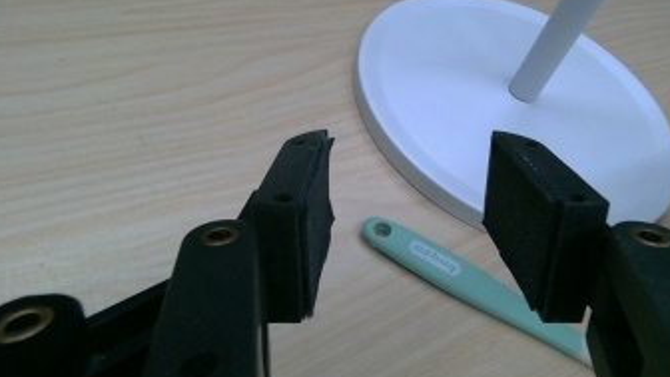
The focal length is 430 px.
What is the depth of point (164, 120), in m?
0.211
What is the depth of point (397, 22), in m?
0.285
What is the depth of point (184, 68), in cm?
23.4
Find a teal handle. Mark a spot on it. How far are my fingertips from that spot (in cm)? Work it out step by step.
Where the fingertips would meet: pixel (419, 175), depth ~ 11.2 cm
Teal handle: pixel (411, 250), depth ~ 18.9 cm
Ahead = object depth - fingertip depth = 18.9 - 11.2 = 7.7 cm
Right of the fingertips ~ 0.4 cm
Down from the fingertips ~ 3.4 cm
Straight-line distance = sqrt(ahead**2 + right**2 + down**2) = sqrt(7.7**2 + 0.4**2 + 3.4**2) = 8.4 cm
